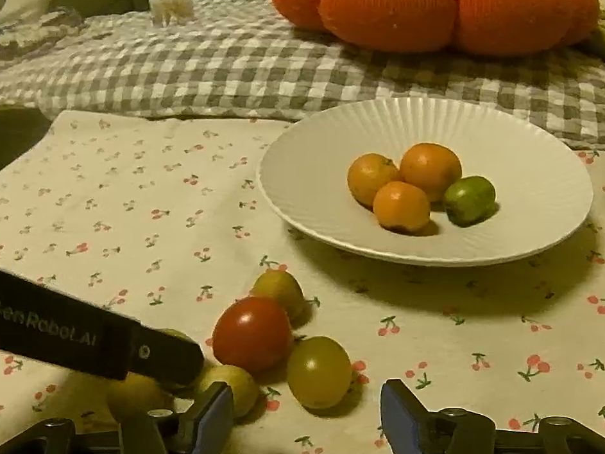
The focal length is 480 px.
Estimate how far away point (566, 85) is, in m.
0.38
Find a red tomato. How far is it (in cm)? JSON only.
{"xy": [253, 334], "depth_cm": 21.3}
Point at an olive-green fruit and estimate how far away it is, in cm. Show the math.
Pixel: (319, 370)
Endpoints: (302, 339), (335, 408)
Size in pixels = √((335 − 302)² + (408 − 339)²) = 76 px
True size ≈ 3.4 cm
Depth = focal length × true size / size in pixels = 480 × 3.4 / 76 = 21.5 cm
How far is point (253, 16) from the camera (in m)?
0.60
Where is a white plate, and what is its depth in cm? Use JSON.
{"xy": [534, 154], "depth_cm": 30.7}
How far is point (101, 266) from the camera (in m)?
0.30
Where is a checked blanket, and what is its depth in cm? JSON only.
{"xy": [246, 58], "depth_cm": 46.0}
